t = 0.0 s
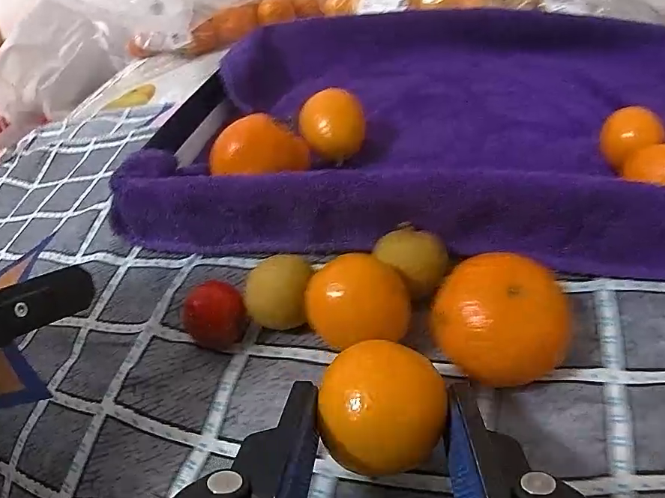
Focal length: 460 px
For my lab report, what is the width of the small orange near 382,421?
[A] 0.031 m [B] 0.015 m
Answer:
[A] 0.031 m
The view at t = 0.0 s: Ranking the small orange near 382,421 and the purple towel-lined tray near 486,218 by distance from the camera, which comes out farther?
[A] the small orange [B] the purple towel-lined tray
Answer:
[B] the purple towel-lined tray
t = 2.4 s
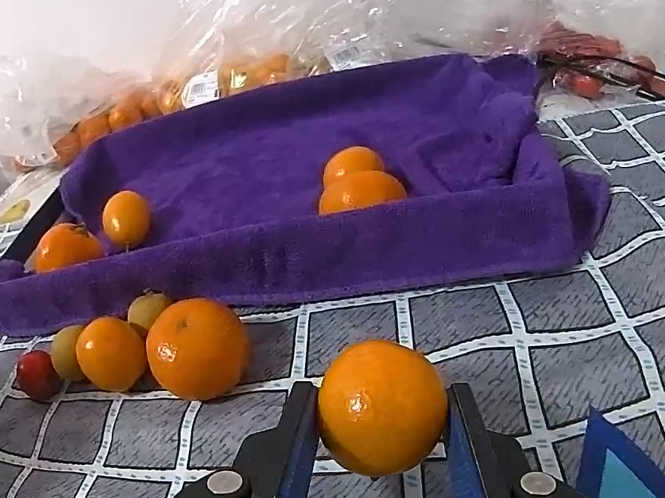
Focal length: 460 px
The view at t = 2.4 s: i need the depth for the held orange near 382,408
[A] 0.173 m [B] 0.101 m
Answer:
[B] 0.101 m
